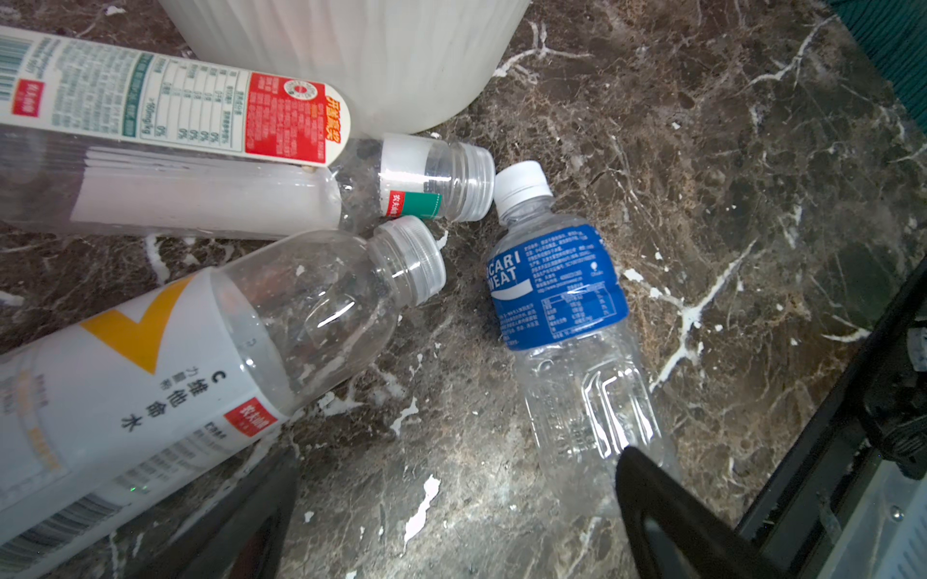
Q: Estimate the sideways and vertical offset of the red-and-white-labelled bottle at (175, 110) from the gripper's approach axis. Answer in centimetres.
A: 9.9 cm left, then 8.6 cm up.
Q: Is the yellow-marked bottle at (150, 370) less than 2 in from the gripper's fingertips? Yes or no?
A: No.
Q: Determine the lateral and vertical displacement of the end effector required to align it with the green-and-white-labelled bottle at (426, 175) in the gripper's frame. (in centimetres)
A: 1.2 cm left, then 5.8 cm up.
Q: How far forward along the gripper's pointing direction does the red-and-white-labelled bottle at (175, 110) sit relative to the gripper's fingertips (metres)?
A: 0.070 m.
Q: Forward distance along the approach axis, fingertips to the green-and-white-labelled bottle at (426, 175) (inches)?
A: 4.2 in.
